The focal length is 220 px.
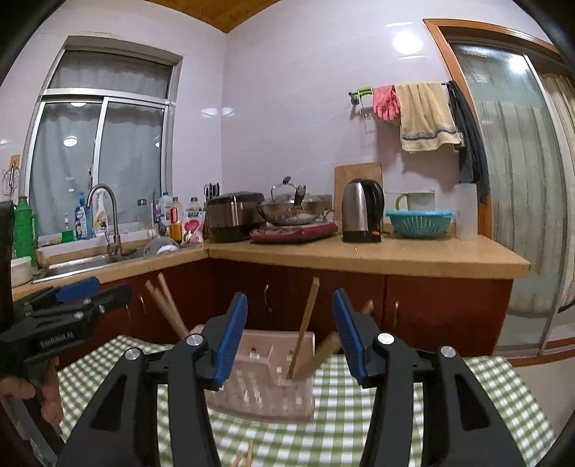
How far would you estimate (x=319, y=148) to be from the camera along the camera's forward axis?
3.903ft

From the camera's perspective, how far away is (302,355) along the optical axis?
28.7 centimetres

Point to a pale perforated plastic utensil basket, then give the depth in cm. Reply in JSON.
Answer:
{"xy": [262, 392], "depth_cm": 25.2}

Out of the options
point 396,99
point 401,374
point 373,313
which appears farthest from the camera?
point 396,99

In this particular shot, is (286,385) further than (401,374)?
Yes

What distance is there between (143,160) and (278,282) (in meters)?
1.41

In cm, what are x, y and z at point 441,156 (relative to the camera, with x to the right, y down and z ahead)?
(73.4, -41.7, 82.1)

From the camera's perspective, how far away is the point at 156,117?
1.33 m

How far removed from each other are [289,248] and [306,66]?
4.073ft

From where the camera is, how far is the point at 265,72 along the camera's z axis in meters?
1.30

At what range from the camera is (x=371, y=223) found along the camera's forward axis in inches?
29.07

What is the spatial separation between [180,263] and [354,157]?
993 millimetres

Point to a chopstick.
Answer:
(304, 323)

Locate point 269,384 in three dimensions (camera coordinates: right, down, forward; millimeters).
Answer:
(-27, 189, 248)

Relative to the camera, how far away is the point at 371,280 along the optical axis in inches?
21.93

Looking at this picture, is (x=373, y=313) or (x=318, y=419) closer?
(x=318, y=419)

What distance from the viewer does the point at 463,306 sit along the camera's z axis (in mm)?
416

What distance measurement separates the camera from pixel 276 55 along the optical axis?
1.23m

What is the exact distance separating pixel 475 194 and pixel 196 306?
1.23 m
